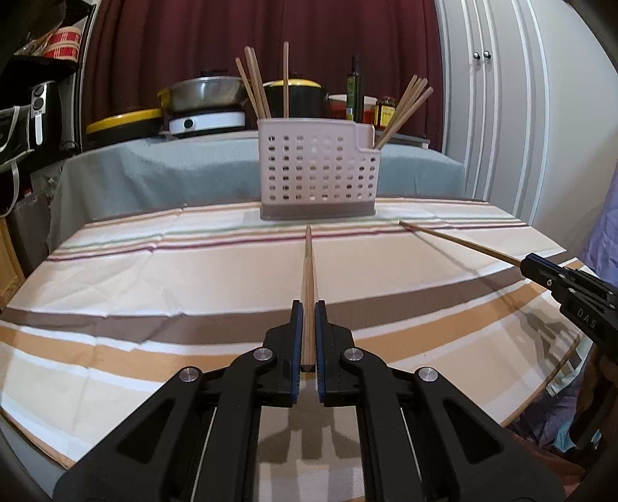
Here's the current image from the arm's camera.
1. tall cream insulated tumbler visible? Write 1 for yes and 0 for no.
0
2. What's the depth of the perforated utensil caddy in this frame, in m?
From where the picture was taken, the perforated utensil caddy is about 0.32 meters away.
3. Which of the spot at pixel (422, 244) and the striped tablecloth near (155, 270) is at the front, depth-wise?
Out of the spot at pixel (422, 244) and the striped tablecloth near (155, 270), closest to the camera is the striped tablecloth near (155, 270).
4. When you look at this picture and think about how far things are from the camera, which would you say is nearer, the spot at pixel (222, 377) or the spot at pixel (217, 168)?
Comparing how far the spot at pixel (222, 377) and the spot at pixel (217, 168) are from the camera, the nearer is the spot at pixel (222, 377).
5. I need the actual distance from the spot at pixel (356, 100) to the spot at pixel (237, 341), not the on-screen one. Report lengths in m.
The actual distance between the spot at pixel (356, 100) and the spot at pixel (237, 341) is close to 0.75 meters.
